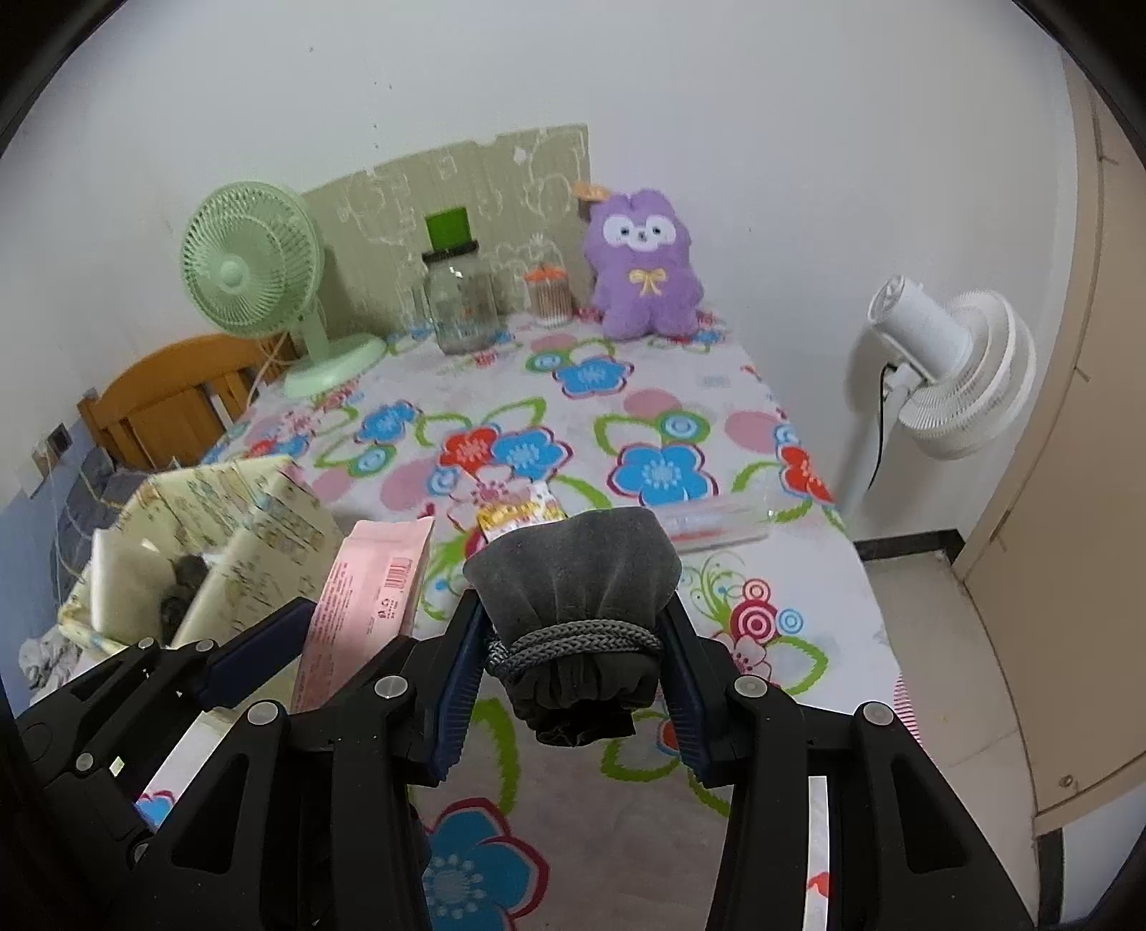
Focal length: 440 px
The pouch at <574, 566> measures 4.3 centimeters across.
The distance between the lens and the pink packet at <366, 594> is 14.3 centimeters.
